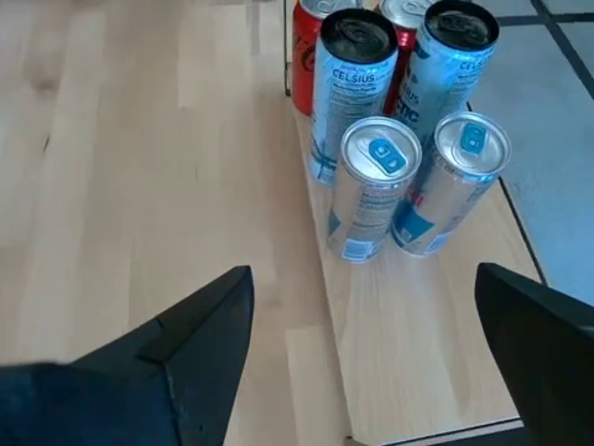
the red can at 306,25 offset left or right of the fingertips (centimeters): 2.8 left
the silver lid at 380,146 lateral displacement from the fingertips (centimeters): 2.4 right
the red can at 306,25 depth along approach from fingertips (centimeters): 28.4
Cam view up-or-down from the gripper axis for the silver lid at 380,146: up
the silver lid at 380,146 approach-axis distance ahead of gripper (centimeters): 16.1
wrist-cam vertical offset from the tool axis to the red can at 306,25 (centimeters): 9.3 up
